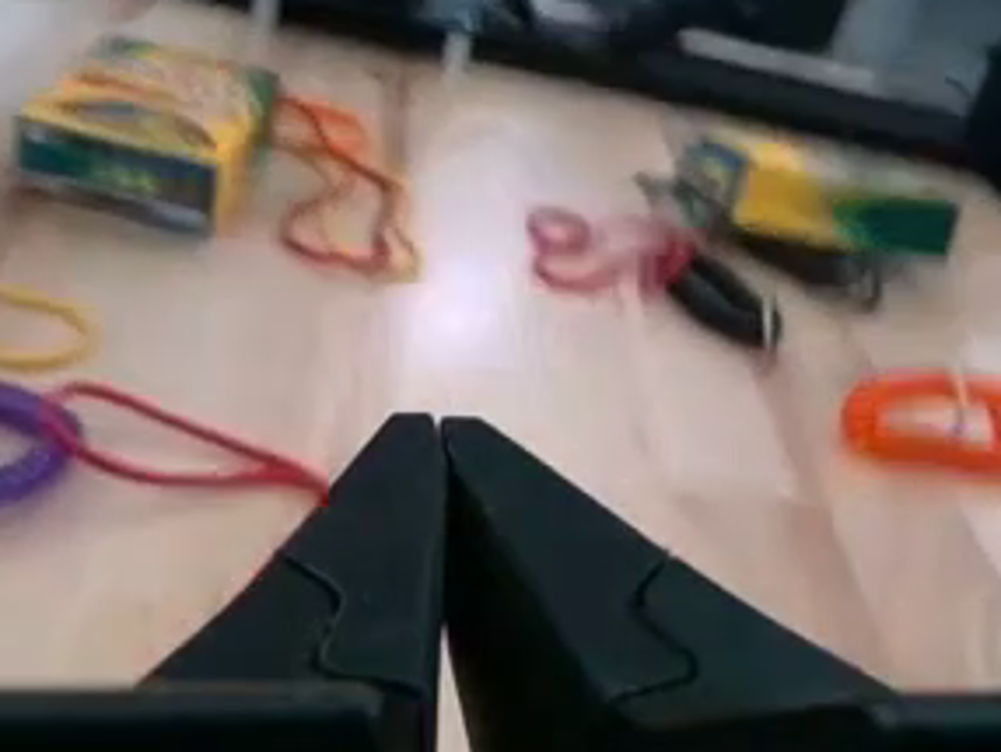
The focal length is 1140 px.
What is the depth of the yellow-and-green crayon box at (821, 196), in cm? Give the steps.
Real span ~ 11.6 cm
Opposite edges: (676, 168), (957, 223)
Span in pixels = sqrt((957 - 676)**2 + (223 - 168)**2) = 286 px
Depth = focal length * real span / span in pixels = 1140 * 11.6 / 286 = 46.2 cm
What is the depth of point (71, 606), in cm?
23.5
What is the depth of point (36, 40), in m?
0.525
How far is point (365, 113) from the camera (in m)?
0.527
